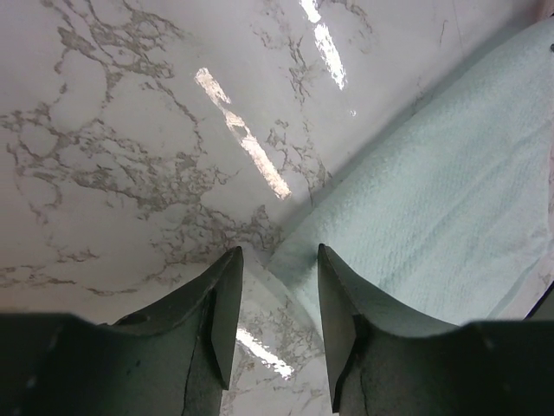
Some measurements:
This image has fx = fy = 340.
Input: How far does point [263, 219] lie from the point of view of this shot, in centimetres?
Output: 15.4 cm
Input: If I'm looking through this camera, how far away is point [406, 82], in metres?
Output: 0.173 m
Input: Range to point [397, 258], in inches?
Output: 8.0 in
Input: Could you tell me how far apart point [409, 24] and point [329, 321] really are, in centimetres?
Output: 14.4 cm
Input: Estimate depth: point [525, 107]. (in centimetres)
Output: 22.2 cm
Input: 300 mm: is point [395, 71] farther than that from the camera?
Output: no
